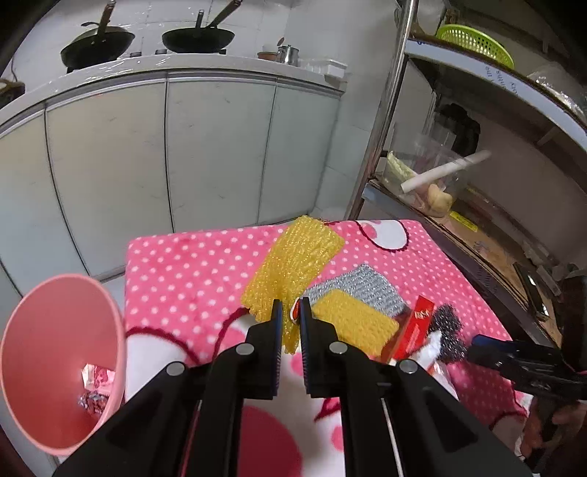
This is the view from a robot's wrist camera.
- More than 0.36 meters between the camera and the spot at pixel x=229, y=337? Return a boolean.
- false
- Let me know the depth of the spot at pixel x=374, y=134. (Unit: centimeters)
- 45.3 centimeters or so.
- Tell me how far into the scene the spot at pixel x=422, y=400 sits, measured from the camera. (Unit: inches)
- Around 1.9 inches.
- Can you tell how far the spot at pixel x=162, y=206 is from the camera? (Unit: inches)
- Somewhere near 26.9 inches.
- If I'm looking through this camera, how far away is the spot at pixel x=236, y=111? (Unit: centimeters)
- Estimated at 64.4 centimeters.
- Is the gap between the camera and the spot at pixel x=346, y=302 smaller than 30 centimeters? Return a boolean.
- true
